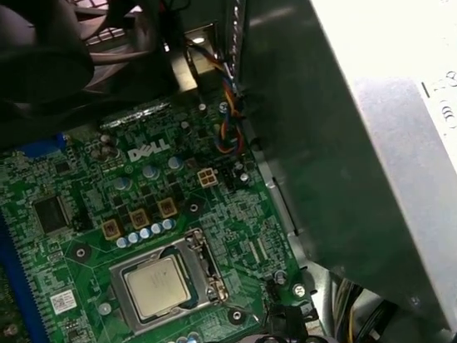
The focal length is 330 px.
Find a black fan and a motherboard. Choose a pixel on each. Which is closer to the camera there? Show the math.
Black fan: at (56, 82), depth ≈ 12.3 cm
Motherboard: at (146, 236), depth ≈ 20.4 cm
Compare the depths: 12.3 < 20.4
Answer: black fan
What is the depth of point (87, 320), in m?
0.202
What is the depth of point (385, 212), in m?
0.092
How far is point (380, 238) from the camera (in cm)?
10.2
